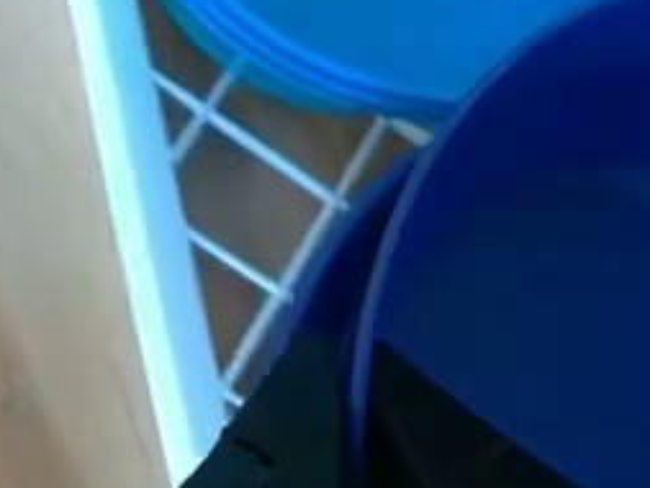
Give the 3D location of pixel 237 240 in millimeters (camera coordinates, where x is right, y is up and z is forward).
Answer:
(-20, 1, 186)

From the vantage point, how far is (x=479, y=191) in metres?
0.133

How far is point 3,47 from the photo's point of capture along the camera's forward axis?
18.2cm

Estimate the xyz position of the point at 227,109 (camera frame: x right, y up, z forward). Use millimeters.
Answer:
(-22, 31, 188)

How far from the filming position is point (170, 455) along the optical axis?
0.608 feet

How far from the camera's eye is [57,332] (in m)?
0.181

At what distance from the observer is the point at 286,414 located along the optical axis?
81mm

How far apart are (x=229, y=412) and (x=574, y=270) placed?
8.1 cm

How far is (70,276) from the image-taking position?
183 millimetres

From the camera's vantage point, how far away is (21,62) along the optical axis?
0.183 metres

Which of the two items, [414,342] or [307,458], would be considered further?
[414,342]

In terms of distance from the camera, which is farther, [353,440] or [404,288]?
[404,288]

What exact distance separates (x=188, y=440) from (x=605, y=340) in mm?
89

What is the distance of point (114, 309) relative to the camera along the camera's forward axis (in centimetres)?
18.6

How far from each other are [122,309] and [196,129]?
0.044m

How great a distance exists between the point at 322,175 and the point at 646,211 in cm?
7.8

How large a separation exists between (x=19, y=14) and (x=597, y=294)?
0.448 feet

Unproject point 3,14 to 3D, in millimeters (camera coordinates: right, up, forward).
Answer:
(-73, 52, 183)

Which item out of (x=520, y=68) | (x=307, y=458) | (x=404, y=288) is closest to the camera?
(x=307, y=458)

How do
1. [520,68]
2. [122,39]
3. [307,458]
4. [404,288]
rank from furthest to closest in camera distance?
[122,39] > [404,288] > [520,68] > [307,458]

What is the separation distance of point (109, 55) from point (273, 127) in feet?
0.133

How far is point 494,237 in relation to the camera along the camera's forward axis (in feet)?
0.443

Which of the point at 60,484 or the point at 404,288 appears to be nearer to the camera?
the point at 404,288
